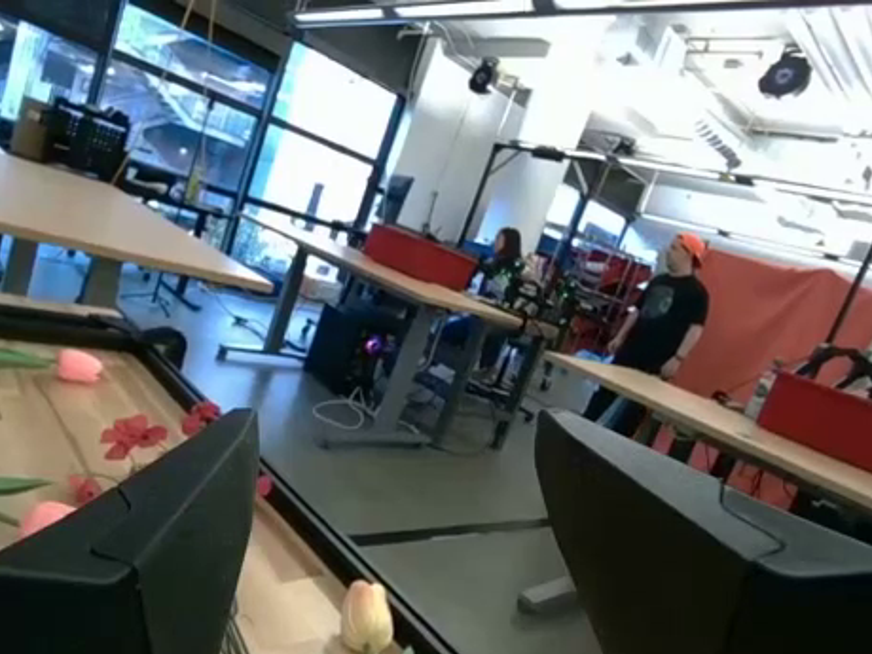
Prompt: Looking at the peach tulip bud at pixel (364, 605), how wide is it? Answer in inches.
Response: 1.2 in

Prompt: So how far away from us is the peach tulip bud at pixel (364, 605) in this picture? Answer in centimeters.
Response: 39.2 cm

